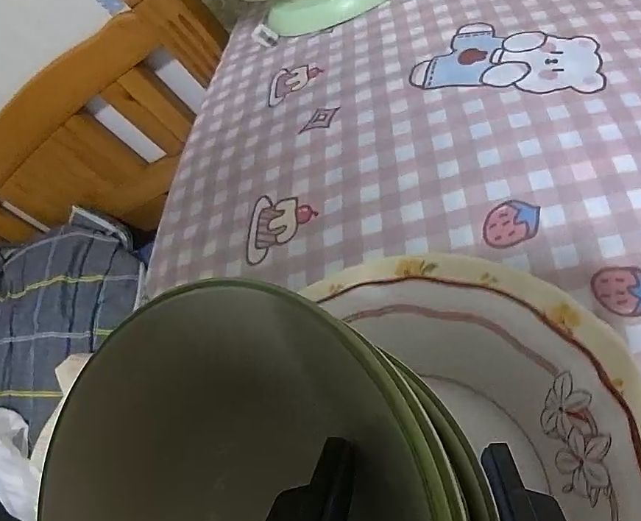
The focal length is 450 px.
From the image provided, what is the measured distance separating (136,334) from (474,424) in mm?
120

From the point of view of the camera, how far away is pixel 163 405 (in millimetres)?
130

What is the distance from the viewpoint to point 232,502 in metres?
0.131

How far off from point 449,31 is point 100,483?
1.190 ft

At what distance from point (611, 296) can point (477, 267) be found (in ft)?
0.229

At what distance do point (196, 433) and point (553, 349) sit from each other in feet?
0.385

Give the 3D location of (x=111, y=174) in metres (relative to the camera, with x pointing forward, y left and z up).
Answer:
(0.838, 0.424, 0.185)

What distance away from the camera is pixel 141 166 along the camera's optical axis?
82.7cm

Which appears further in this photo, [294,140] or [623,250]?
[294,140]

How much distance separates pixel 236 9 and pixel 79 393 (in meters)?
0.599

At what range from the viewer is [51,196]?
34.78 inches

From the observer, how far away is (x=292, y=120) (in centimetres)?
34.6

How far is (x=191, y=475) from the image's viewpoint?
0.134 meters

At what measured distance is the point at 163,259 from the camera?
0.343m

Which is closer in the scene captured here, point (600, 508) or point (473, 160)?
point (600, 508)

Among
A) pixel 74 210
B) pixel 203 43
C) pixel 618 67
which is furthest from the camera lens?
pixel 74 210

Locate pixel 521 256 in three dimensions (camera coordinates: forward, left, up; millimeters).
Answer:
(204, -96, 4)

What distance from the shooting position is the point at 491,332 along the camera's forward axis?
14.5cm

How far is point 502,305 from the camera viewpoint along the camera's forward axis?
0.144 m

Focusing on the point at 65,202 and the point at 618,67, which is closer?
the point at 618,67

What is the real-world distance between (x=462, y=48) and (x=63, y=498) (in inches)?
13.70

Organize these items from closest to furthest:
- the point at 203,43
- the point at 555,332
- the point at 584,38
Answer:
the point at 555,332, the point at 584,38, the point at 203,43

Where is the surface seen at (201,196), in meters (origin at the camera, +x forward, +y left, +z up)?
(0.357, 0.097, 0.054)
